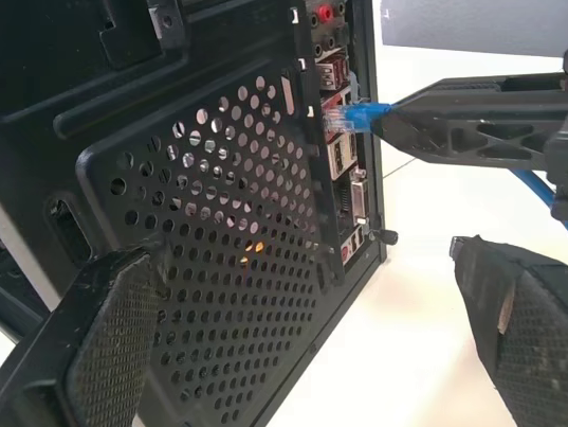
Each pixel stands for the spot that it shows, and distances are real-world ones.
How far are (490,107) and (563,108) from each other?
21 mm

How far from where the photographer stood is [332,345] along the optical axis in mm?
243

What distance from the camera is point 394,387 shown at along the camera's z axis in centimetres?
21.4

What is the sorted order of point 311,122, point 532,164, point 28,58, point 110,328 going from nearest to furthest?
point 110,328 → point 28,58 → point 532,164 → point 311,122

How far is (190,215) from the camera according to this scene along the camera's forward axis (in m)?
0.139

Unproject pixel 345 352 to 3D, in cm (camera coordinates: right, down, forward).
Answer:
(3.5, 7.9, 23.8)

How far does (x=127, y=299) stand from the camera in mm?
75

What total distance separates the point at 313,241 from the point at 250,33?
0.342ft

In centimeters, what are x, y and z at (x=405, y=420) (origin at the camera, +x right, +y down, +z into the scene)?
(5.8, 9.9, 19.8)

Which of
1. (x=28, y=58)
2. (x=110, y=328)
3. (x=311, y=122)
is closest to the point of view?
(x=110, y=328)

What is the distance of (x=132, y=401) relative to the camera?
7.7 cm

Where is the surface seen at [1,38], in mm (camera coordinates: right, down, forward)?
(-62, -38, 89)

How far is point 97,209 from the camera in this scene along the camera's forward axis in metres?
0.113

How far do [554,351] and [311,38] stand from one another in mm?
143

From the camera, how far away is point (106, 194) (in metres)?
0.113

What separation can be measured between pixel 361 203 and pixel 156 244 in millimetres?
165

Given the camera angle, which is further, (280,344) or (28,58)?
(280,344)

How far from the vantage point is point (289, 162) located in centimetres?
17.9

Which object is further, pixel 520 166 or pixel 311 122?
pixel 311 122

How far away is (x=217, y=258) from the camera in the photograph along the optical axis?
15.6 centimetres

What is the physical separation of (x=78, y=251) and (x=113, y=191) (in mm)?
19

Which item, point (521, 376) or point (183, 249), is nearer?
point (521, 376)

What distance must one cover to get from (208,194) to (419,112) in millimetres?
87
